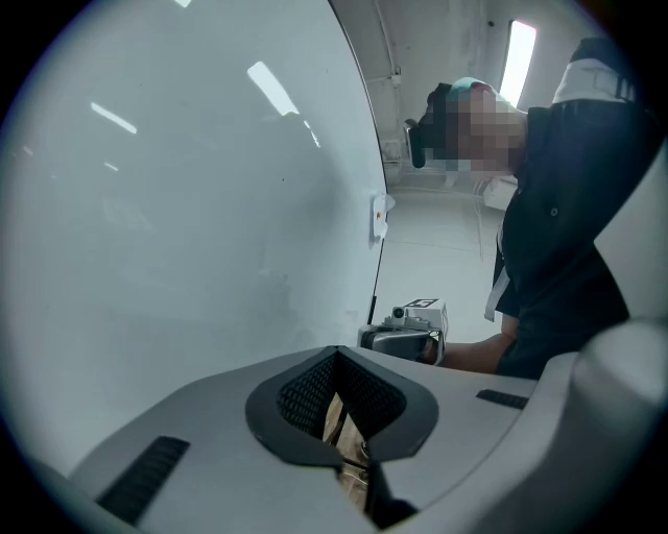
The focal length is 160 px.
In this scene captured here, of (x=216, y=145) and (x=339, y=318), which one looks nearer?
(x=216, y=145)

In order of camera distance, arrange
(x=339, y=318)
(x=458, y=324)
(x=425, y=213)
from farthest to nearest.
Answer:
(x=425, y=213), (x=458, y=324), (x=339, y=318)

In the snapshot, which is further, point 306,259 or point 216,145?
point 306,259

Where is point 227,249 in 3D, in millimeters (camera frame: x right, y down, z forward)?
(-79, -13, 103)

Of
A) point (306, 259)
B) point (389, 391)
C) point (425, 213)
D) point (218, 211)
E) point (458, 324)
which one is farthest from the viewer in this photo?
point (425, 213)

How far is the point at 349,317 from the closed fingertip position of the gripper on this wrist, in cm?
32.5

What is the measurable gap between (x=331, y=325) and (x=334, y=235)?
0.18 metres

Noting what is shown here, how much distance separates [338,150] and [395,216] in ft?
7.47

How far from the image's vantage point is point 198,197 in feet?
0.25

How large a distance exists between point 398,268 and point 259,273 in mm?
2125

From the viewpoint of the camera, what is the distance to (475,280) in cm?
165.0

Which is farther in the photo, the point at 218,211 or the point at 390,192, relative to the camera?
the point at 390,192

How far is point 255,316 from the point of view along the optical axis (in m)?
0.14

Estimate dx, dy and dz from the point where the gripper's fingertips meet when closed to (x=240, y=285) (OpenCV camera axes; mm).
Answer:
(-85, -39, 8)

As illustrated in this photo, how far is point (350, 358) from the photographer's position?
0.280 feet

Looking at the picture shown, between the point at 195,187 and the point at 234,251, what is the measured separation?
53 mm

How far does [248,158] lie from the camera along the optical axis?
0.10 m

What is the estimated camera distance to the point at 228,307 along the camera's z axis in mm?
108

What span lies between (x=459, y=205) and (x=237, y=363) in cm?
284.7

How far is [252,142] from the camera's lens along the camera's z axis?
0.323 ft

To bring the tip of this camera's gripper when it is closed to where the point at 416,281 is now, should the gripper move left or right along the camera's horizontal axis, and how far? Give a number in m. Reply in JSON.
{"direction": "right", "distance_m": 1.066}

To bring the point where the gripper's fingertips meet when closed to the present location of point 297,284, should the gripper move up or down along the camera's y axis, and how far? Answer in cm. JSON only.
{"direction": "up", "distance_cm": 3.3}

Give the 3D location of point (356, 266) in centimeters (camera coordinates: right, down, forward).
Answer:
(5.7, -0.3, 41.1)

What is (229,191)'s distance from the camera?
9.5cm

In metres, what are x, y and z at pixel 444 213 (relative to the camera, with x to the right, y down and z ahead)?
(1.603, -0.799, 1.981)

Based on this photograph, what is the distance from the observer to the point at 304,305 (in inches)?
8.27

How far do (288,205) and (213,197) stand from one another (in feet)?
0.26
